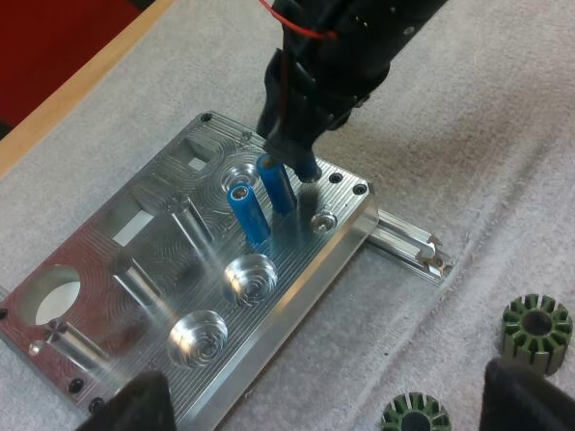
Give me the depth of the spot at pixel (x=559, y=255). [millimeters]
approximately 421 mm
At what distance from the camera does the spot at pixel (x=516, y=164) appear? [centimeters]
approximately 47.7 cm
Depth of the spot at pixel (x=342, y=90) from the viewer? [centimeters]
approximately 31.5 cm
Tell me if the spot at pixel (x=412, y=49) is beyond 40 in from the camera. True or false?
false
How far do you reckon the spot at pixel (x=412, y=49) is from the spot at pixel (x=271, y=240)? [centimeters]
approximately 28.4 cm
